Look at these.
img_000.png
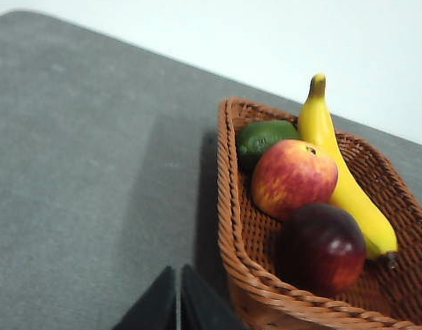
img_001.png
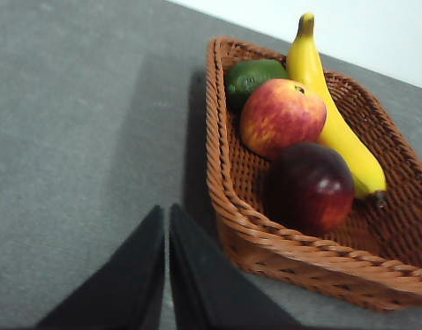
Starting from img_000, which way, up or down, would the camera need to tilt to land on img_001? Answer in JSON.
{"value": "down"}

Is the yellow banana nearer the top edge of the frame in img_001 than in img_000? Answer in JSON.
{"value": "yes"}

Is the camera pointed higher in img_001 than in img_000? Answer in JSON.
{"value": "no"}

